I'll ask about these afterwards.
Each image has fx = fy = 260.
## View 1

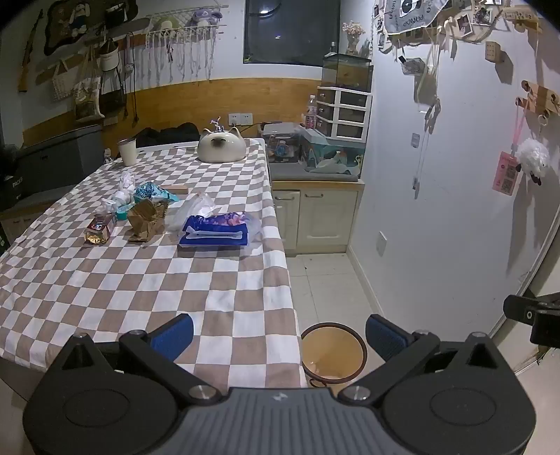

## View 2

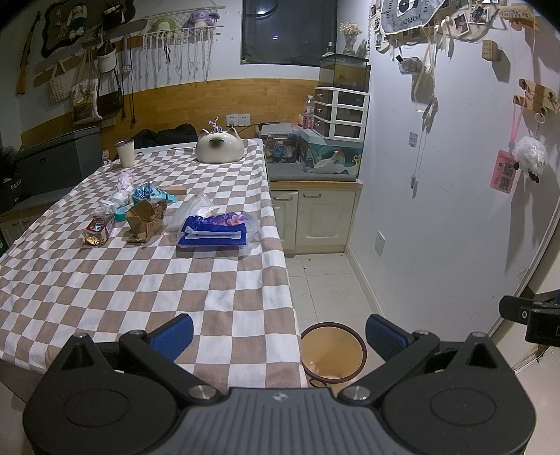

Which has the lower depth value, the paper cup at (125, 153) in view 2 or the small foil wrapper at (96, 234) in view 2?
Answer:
the small foil wrapper
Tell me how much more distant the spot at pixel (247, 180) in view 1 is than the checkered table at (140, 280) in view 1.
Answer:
34.2 centimeters
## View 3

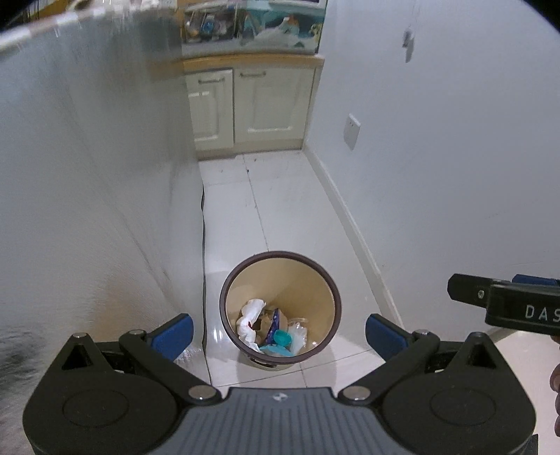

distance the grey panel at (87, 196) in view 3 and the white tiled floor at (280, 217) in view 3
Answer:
84.9 centimeters
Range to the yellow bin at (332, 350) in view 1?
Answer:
98.8 centimeters
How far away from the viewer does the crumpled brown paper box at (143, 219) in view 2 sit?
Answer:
48.4 centimeters
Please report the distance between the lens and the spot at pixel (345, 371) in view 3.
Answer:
67.9 centimeters
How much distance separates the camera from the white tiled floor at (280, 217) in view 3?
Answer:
98.4 centimeters
